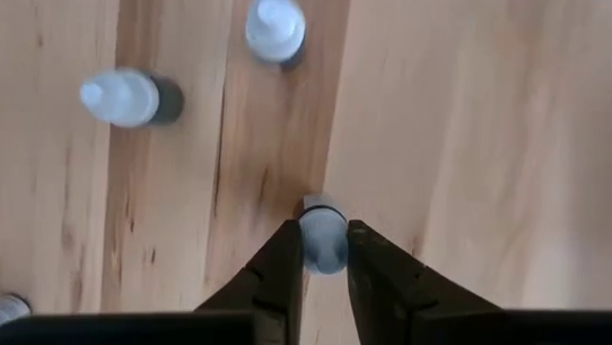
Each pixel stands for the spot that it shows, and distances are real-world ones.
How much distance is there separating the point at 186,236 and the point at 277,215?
39mm

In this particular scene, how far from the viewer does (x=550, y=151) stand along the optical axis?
0.473ft

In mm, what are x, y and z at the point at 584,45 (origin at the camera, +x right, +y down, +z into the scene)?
(103, -47, 139)

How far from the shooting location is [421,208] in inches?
5.79

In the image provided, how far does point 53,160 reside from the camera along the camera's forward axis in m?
0.145

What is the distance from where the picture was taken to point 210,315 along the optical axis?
3.6 centimetres

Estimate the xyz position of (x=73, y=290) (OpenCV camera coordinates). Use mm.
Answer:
(-100, 51, 153)

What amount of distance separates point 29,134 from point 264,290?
0.448ft

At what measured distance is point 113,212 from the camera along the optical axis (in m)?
0.148

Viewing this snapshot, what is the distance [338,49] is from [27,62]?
0.123 m

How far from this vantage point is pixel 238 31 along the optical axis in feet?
0.453

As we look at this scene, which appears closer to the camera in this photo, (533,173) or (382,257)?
(382,257)

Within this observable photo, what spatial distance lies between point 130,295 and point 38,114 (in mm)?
83

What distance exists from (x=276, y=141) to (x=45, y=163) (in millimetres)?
96

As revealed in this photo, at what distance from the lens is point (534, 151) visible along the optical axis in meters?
0.144

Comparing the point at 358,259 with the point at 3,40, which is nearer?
the point at 358,259

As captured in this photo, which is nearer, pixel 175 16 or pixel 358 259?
pixel 358 259

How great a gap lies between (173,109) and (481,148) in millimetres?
119

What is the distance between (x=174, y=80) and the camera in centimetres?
14.1

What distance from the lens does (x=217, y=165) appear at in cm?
14.5

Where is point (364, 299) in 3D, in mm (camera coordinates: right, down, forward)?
(13, 29, 84)
